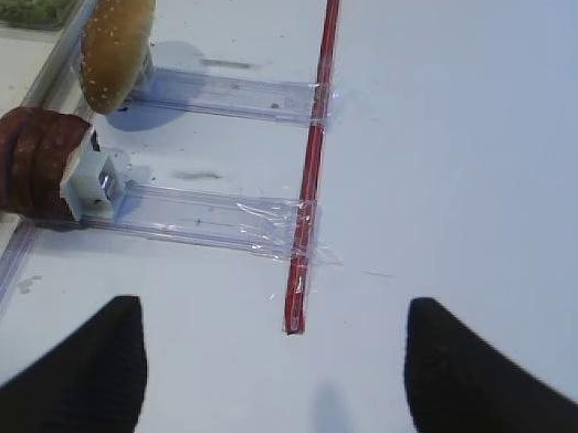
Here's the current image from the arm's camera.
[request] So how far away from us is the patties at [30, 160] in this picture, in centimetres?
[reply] 28.7
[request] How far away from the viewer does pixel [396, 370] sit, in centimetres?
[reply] 29.1
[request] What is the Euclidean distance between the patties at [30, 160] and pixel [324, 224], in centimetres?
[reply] 17.3
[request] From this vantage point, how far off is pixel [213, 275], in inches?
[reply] 12.5
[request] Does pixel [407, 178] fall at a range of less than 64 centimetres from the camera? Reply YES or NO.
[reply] YES
